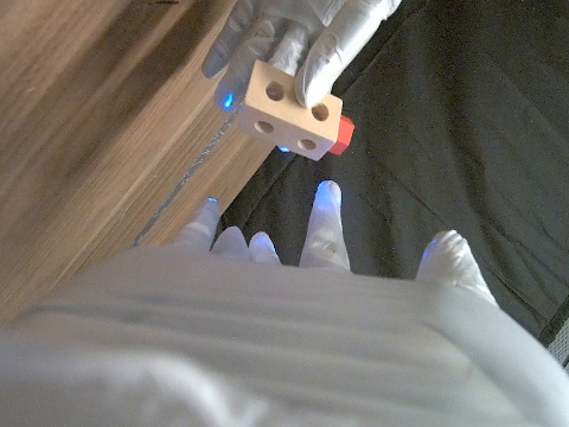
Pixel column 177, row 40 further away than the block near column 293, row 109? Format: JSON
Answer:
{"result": true}
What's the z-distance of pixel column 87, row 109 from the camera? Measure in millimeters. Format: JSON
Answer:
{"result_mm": 222}
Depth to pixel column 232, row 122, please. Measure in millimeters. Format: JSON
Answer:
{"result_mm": 427}
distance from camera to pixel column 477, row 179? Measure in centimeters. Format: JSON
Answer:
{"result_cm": 66.9}
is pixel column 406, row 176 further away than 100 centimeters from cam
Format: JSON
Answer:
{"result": false}
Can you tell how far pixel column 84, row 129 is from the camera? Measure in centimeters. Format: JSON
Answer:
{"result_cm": 23.1}
